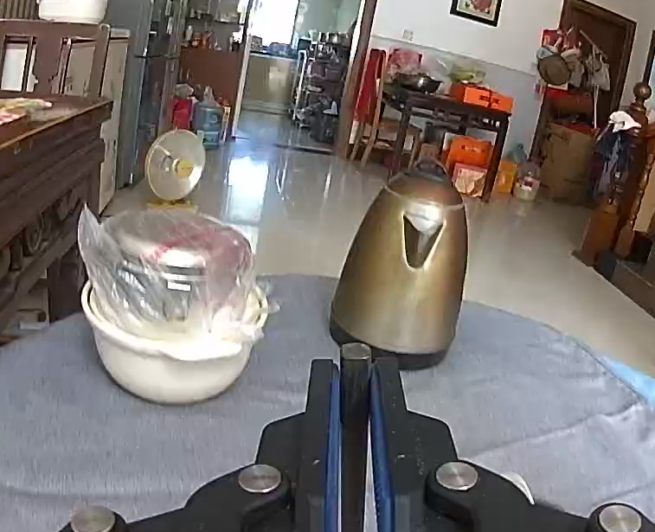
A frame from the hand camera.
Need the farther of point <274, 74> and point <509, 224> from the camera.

It's point <274, 74>.

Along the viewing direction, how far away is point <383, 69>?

It's 4.29 m away.

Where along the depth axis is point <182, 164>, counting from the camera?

2.49 m.

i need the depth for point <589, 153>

Around 4.44 m.

